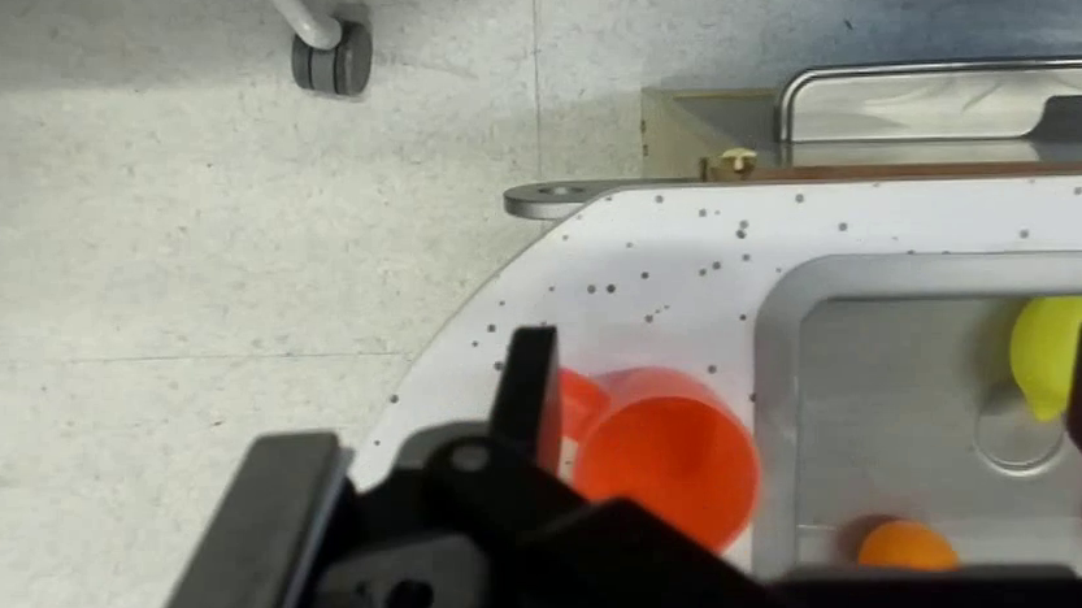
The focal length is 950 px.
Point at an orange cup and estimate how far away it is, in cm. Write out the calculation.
Pixel: (669, 455)
Edges: (595, 419), (757, 486)
Apparent size = sqrt((757 - 595)^2 + (486 - 419)^2) = 175 px
Real size ≈ 5.2 cm
Depth = focal length * real size / apparent size = 950 * 5.2 / 175 = 28.2 cm
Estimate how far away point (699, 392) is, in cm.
29.4
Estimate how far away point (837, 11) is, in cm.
85.3
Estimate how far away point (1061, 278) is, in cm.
32.1
